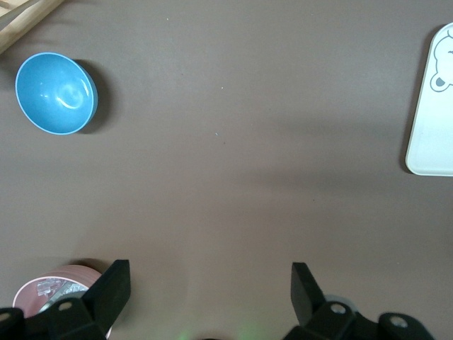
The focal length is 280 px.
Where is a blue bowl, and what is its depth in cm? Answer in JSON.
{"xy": [55, 91], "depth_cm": 50.1}
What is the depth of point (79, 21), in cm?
48.4
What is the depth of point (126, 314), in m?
0.652
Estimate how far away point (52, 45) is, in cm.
49.6
